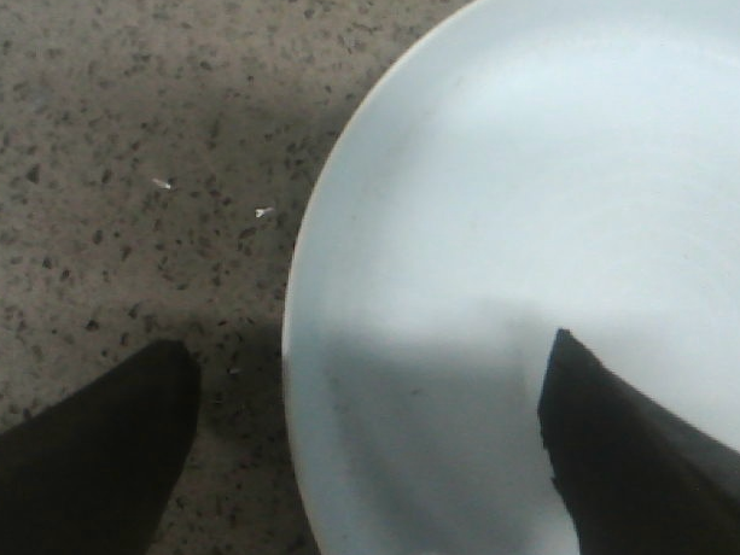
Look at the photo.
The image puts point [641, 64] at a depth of 15.7 centimeters.
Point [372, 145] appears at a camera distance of 12.9 centimeters.
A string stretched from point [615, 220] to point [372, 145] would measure 7.0 centimeters.
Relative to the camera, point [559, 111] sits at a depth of 15.5 centimeters.
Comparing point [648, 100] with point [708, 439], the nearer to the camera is point [708, 439].
